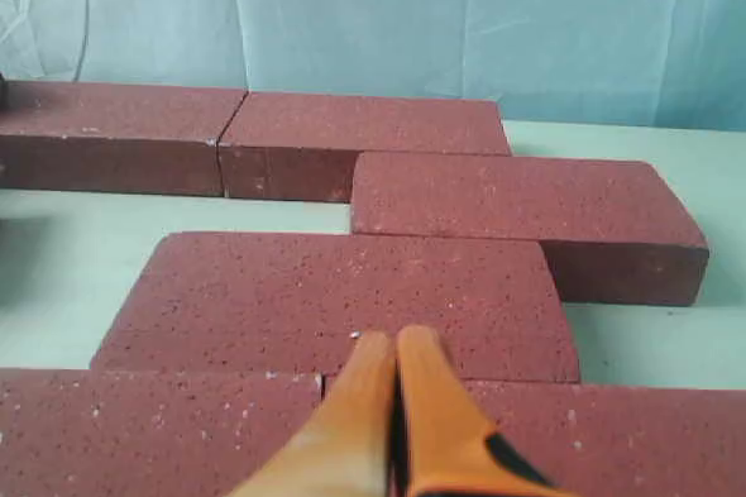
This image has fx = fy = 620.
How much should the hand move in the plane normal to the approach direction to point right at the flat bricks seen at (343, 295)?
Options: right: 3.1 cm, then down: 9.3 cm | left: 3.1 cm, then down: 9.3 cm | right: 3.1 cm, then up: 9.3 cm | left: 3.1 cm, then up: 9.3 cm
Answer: left: 3.1 cm, then down: 9.3 cm
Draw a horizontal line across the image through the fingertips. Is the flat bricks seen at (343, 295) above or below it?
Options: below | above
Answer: above
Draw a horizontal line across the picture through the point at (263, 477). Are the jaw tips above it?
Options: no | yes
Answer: yes
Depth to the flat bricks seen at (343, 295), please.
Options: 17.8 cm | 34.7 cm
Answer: 34.7 cm
